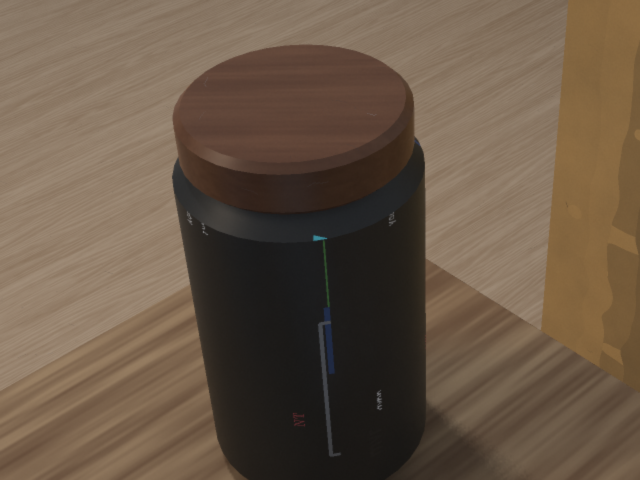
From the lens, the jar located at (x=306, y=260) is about 0.27m away.
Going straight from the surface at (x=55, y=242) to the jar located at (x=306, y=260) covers 1.76m.
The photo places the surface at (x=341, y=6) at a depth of 2.62m.
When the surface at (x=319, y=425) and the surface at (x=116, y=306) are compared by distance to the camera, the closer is the surface at (x=319, y=425).
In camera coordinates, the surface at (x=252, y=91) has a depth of 0.28m.
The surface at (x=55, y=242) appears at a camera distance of 1.96m.
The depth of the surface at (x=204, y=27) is 2.58m.
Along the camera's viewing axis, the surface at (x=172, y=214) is 2.01m out.
